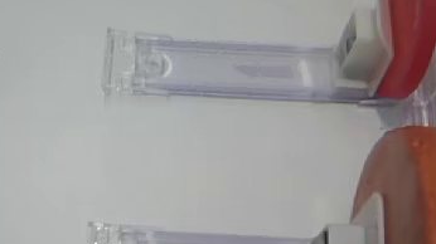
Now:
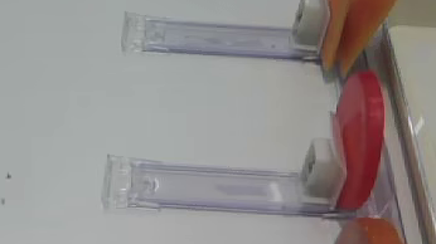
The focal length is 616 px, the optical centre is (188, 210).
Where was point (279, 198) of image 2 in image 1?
[309, 81]
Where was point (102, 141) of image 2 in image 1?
[101, 11]
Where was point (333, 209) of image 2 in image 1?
[372, 95]
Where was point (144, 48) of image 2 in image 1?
out of view
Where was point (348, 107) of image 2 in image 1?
out of view
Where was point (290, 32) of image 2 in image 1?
out of view
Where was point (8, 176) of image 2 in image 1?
out of view
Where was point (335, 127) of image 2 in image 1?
out of view
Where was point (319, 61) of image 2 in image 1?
out of view
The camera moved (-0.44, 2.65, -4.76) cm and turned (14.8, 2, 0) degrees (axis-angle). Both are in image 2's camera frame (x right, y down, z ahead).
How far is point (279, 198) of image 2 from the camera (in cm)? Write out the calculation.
Same point in image 1: (309, 81)
Lens distortion: small
With the camera's turn undone = (309, 81) rotated by (-14.8, -2, 0) degrees = (285, 242)
Parallax in y = 242 - 198 = 44 px
Pixels from centre = 242 - 210 = 32 px
Depth = (focal length × move down - pixels from centre × move ahead) / parallax = (616 × 2.65 - 32 × (-4.76)) / 44 = (1632.4 - (-152.32)) / 44 = 1784.72 / 44 = 40.6 cm
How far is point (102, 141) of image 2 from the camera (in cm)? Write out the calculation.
Same point in image 1: (101, 11)
Lens distortion: small
With the camera's turn undone = (101, 11) rotated by (-14.8, -2, 0) degrees = (83, 176)
Parallax in y = 176 - 141 = 35 px
Pixels from centre = 176 - 210 = -34 px
Depth = (focal length × move down - pixels from centre × move ahead) / parallax = (616 × 2.65 - (-34) × (-4.76)) / 35 = (1632.4 - 161.84) / 35 = 1470.56 / 35 = 42.0 cm
